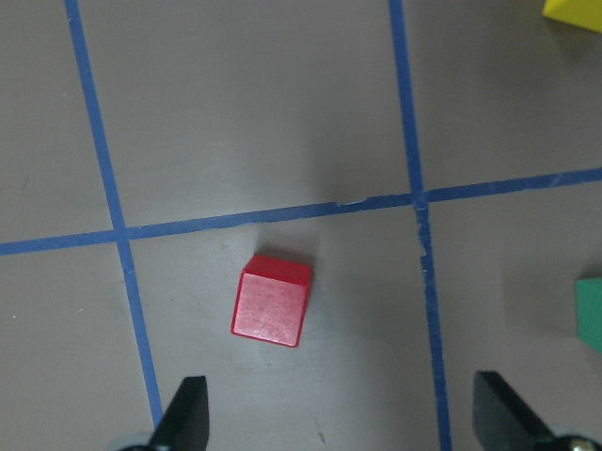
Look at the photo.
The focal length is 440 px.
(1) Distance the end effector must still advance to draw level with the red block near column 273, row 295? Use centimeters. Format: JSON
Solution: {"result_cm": 13.0}
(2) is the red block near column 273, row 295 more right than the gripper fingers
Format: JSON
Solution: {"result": false}
